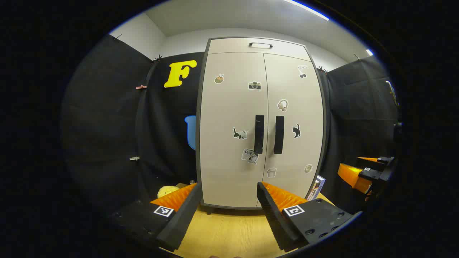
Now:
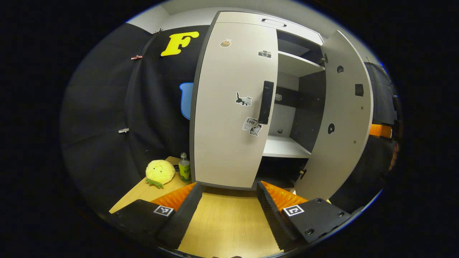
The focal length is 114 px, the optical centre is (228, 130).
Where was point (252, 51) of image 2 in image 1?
[243, 84]
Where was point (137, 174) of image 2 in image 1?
[148, 197]
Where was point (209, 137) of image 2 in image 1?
[213, 166]
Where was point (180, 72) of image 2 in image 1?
[183, 105]
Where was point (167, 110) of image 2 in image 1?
[175, 140]
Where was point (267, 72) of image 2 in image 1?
[258, 105]
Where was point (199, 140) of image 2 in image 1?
[205, 169]
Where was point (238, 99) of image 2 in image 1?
[235, 134]
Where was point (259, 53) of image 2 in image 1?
[250, 85]
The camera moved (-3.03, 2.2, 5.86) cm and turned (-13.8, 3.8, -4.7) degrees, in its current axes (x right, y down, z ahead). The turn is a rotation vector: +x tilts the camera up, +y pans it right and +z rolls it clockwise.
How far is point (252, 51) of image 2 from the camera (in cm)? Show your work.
Match in image 1: (243, 84)
Lens distortion: too large to triangulate
Depth ~ 29.3 cm
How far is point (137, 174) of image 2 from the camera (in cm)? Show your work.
Match in image 1: (148, 197)
Lens distortion: too large to triangulate
Depth ~ 76.3 cm
